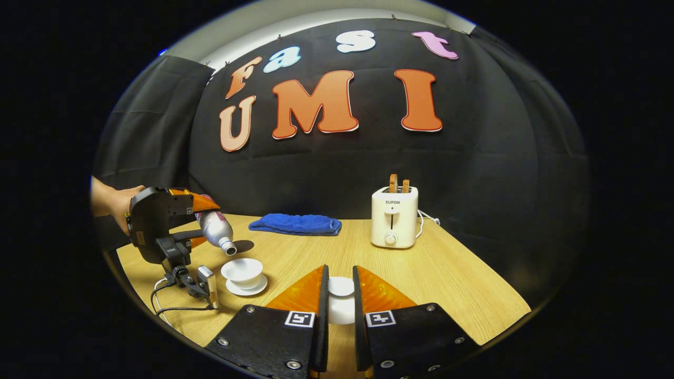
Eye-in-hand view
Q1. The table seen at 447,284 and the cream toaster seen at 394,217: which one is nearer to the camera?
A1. The table

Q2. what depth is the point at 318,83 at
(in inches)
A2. 21.3 inches

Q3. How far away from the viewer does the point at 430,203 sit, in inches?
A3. 21.7 inches

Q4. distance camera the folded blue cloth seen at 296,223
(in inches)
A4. 23.8 inches

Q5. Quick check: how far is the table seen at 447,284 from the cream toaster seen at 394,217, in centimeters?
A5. 21.9 centimeters

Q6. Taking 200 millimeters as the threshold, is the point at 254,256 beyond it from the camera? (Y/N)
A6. Y

